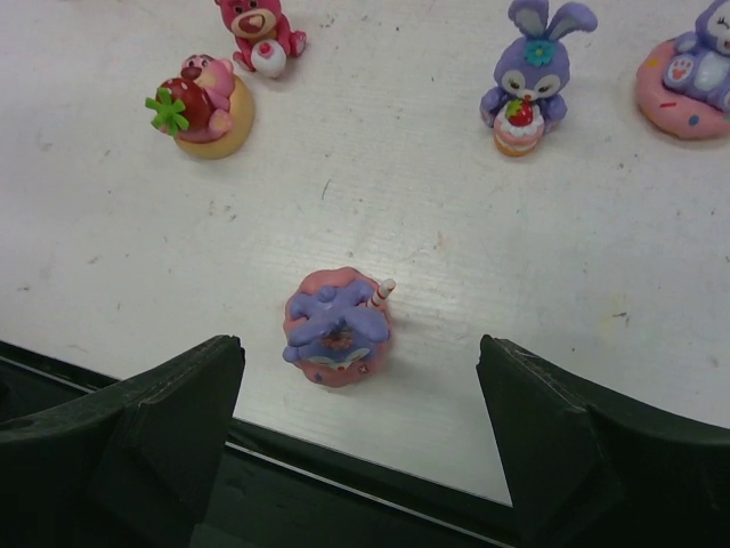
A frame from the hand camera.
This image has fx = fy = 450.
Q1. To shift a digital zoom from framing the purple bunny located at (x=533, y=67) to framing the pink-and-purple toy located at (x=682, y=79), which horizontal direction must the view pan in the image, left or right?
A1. right

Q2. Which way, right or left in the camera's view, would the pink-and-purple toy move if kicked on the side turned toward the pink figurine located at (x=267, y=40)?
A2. right

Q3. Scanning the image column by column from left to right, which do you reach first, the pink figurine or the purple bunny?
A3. the pink figurine

